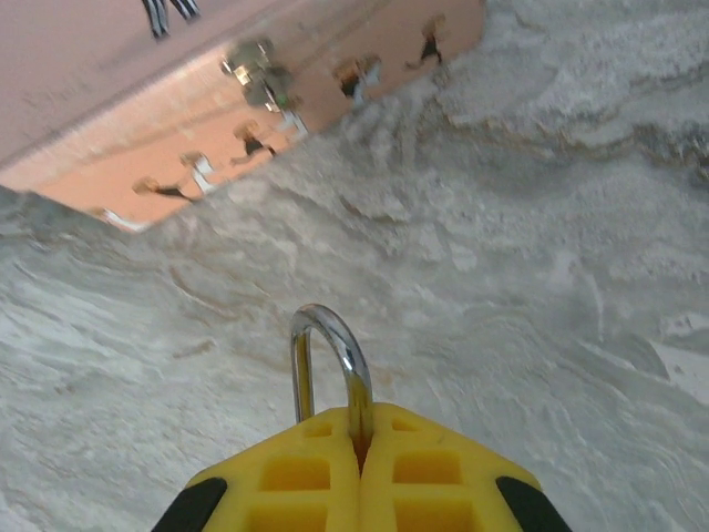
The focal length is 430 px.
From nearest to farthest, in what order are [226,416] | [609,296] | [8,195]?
1. [609,296]
2. [226,416]
3. [8,195]

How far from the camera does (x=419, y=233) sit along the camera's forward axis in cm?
22.1

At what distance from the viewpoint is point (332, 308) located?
221mm

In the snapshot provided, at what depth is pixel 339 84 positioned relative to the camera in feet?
0.71

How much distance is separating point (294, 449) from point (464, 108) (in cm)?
20.8

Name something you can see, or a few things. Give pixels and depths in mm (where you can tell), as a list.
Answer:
- tin [100, 78]: 174 mm
- desk [532, 277]: 206 mm
- padlock [298, 371]
- shackle [351, 371]: 79 mm

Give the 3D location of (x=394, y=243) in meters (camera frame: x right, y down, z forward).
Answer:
(0.020, -0.012, 0.222)

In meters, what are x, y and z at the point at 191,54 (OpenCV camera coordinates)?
(-0.064, -0.082, 0.167)

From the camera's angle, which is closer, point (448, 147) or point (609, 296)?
point (609, 296)

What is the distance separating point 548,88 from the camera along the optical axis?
22.5 cm

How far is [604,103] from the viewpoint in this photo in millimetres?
217

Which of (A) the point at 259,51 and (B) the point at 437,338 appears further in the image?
(B) the point at 437,338

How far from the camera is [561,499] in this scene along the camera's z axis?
183 mm

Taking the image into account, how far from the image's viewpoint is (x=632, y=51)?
220 mm

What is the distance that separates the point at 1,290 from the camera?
0.866ft

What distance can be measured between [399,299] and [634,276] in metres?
0.11

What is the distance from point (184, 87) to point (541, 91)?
0.17 m

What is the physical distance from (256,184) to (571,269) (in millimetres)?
170
